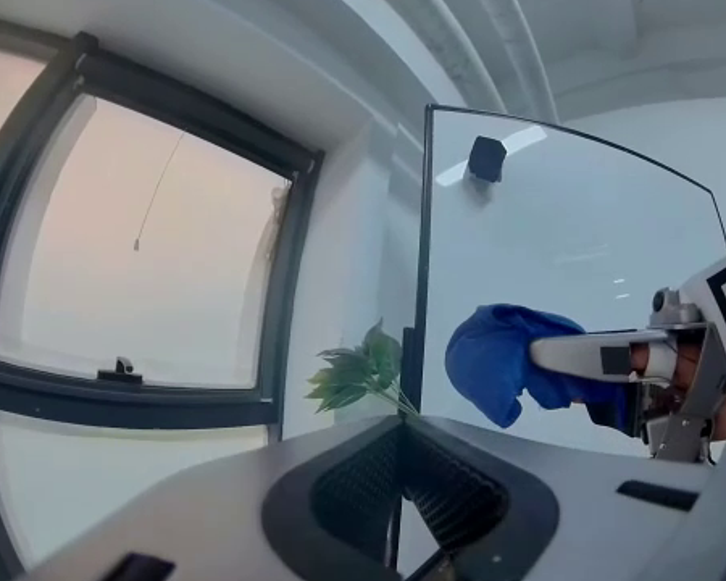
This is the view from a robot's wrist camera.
| estimated 3D distance, the spot at pixel (429,497) to the spot at pixel (339,87) | 841 millimetres |
| camera range to the spot at pixel (460,231) | 448 millimetres |
| dist the spot at pixel (236,125) to the spot at pixel (597,215) | 1035 millimetres |
| the spot at pixel (339,87) camera distance | 587 millimetres |
| depth of the spot at pixel (429,497) | 75 millimetres |
| sensor-to-spot at pixel (502,112) distance | 729 millimetres |
| the spot at pixel (236,125) distance to camera | 652 millimetres |
